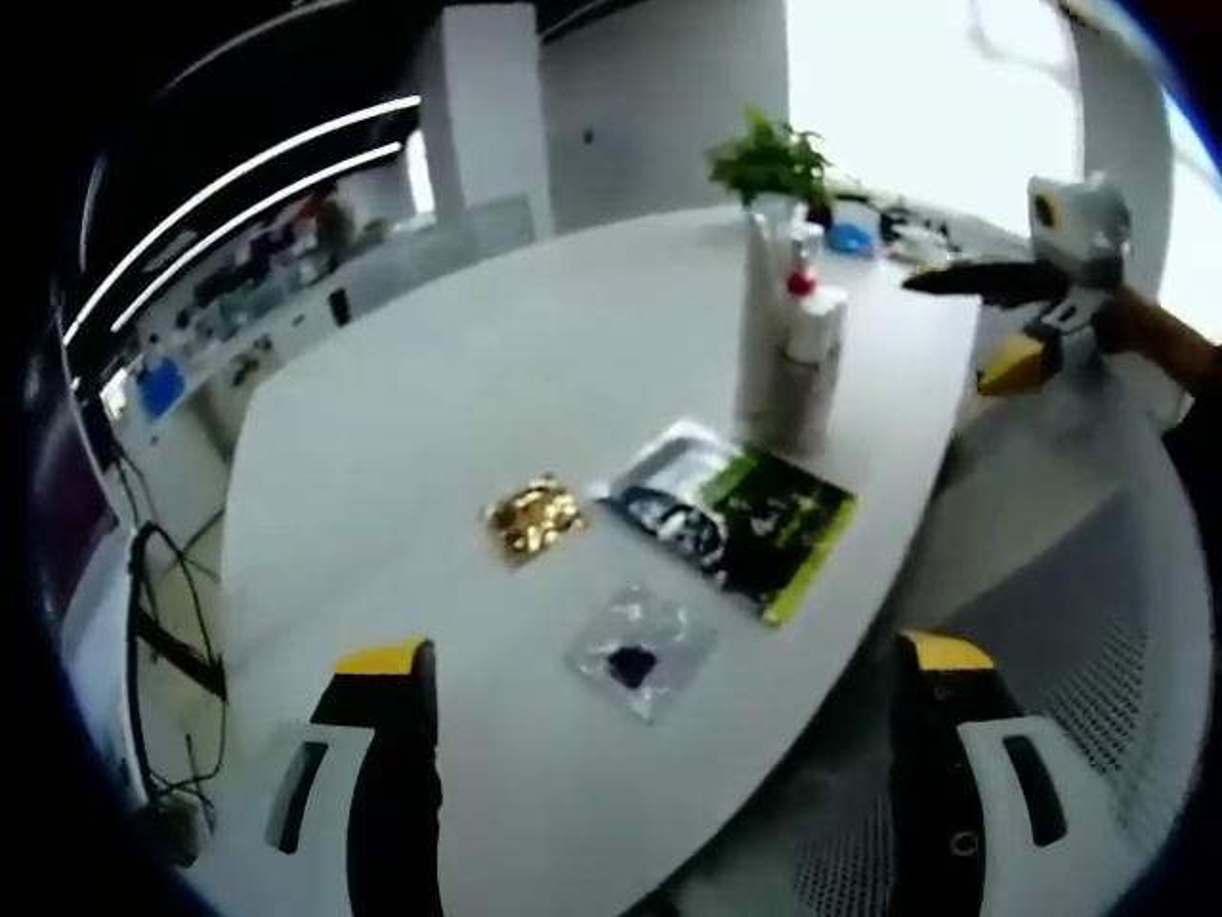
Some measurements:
Q1. so where's the potted plant relative to the camera? x, y, z please, in centimetres, axes x right, y down, z forward.
A1. (30.7, -79.0, 79.2)

